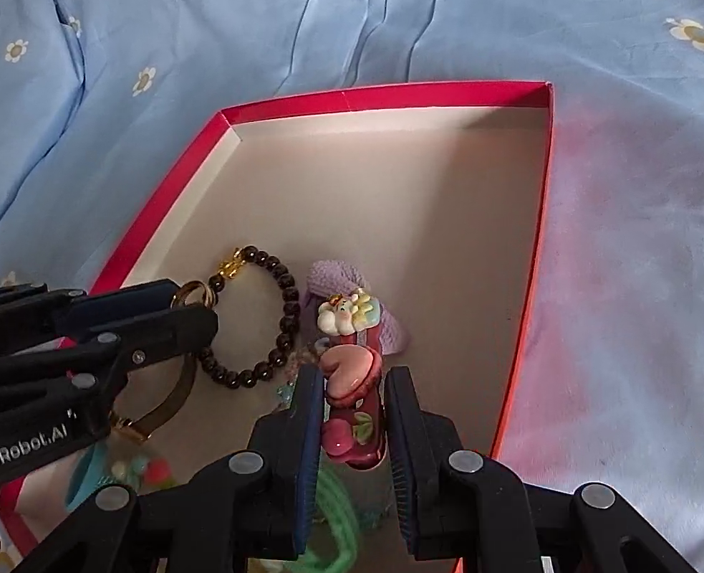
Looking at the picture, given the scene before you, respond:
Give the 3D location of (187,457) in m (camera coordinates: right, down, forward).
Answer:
(-0.068, 0.071, 0.165)

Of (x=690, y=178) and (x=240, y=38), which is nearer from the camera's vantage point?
(x=690, y=178)

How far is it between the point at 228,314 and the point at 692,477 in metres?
0.20

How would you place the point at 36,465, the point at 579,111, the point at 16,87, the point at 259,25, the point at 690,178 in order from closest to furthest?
the point at 36,465 < the point at 690,178 < the point at 579,111 < the point at 259,25 < the point at 16,87

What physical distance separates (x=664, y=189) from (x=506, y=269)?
79 mm

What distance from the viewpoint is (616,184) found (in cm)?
16.0

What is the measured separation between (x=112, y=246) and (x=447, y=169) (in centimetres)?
21.9

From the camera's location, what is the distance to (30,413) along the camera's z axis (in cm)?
8.7

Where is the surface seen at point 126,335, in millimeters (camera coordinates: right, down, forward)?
(-77, 17, 136)

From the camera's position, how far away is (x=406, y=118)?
22.2cm

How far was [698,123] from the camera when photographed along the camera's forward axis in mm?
139

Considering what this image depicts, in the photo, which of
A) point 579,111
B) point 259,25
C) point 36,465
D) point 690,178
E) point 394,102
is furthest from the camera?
point 259,25

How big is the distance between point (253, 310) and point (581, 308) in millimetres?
138

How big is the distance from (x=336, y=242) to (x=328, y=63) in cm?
20.7

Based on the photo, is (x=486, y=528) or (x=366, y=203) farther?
(x=366, y=203)

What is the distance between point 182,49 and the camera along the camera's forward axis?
446 mm

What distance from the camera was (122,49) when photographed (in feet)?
1.69

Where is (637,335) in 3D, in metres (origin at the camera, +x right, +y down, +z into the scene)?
(0.097, 0.018, 0.128)

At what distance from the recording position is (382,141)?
22.8 cm

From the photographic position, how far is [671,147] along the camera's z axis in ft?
0.48

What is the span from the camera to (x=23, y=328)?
0.14 m

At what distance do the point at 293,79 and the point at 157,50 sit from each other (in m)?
0.27

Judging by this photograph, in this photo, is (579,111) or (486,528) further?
(579,111)
